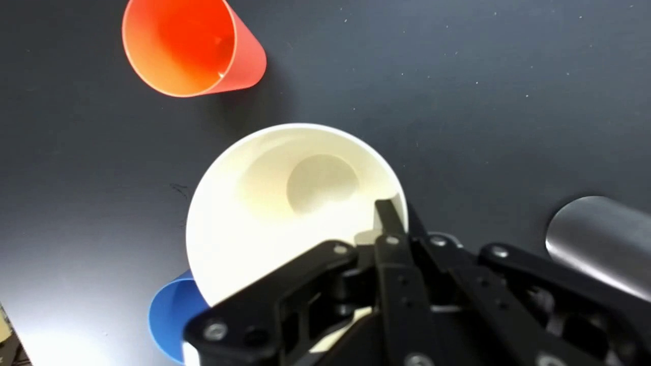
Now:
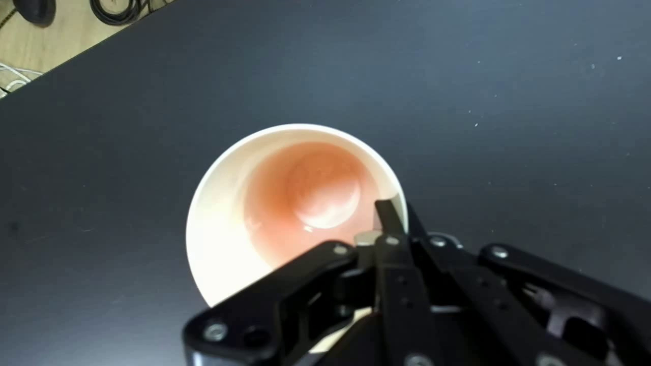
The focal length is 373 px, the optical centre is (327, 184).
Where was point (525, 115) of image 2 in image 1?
[382, 15]
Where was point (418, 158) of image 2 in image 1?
[300, 46]
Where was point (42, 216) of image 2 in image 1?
out of view
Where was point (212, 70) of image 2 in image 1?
out of view
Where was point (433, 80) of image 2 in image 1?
out of view
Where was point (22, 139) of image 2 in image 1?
out of view
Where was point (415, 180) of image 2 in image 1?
[297, 64]
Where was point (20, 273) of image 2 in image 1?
out of view
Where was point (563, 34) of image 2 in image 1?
out of view
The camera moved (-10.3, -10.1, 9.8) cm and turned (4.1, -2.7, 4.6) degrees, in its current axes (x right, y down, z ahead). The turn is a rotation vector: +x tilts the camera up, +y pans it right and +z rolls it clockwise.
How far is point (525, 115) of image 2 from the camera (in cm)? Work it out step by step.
In image 1: (382, 15)
Lens distortion: small
Without the rotation = (382, 15) rotated by (-4.1, 2.7, -4.6) degrees = (386, 41)
Parallax in x = 386 - 525 = -139 px
Pixels from centre = 386 - 327 = 59 px
Depth = (focal length · move right - pixels from centre · move ahead) / parallax = (373 · (-10.3) - 59 · 9.8) / (-139) = (-3841.9 - 578.2) / (-139) = -4420.1 / (-139) = 31.8 cm
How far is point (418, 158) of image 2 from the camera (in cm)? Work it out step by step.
In image 1: (300, 46)
Lens distortion: small
Without the rotation = (300, 46) rotated by (-4.1, 2.7, -4.6) degrees = (308, 78)
Parallax in x = 308 - 418 = -110 px
Pixels from centre = 308 - 327 = -19 px
Depth = (focal length · move right - pixels from centre · move ahead) / parallax = (373 · (-10.3) - (-19) · 9.8) / (-110) = (-3841.9 - (-186.2)) / (-110) = -3655.7 / (-110) = 33.2 cm
